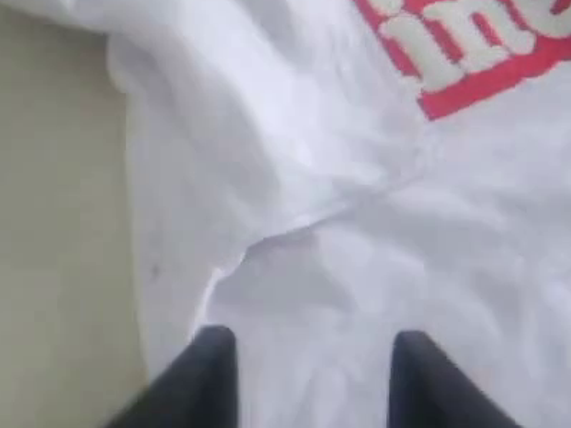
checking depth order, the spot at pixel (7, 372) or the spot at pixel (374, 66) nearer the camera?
spot at pixel (7, 372)
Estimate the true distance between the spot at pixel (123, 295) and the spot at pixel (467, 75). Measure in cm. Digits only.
18.6
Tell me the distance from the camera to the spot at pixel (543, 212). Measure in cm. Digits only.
29.8
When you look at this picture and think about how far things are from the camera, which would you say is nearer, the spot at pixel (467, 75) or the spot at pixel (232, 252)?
spot at pixel (232, 252)
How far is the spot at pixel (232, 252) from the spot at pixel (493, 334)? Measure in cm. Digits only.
10.5
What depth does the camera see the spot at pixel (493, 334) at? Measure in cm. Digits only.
26.8
